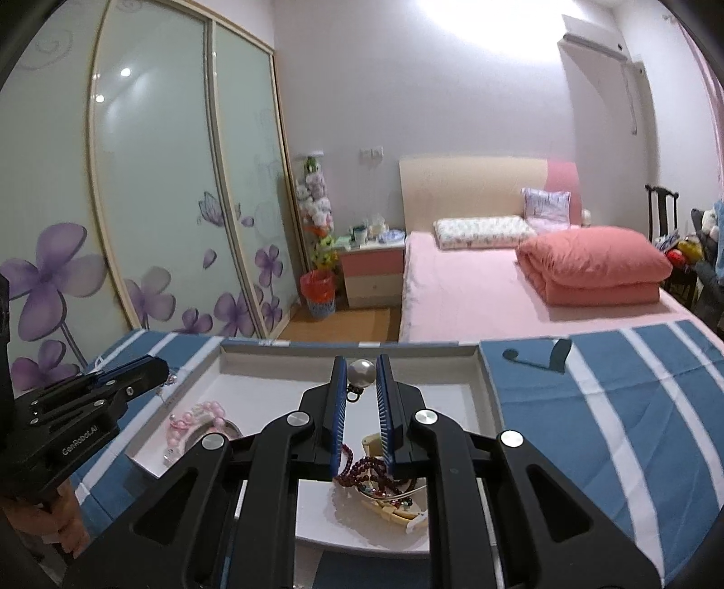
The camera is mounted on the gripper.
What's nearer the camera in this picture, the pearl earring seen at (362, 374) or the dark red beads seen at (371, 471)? The pearl earring.
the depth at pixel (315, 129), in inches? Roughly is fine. About 76 inches.
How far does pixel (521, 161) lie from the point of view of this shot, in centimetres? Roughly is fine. About 167 centimetres.
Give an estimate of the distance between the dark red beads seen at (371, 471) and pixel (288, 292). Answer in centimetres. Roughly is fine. About 200 centimetres.
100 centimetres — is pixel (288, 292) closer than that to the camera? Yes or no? No.
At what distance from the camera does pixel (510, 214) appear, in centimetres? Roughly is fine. About 183 centimetres.
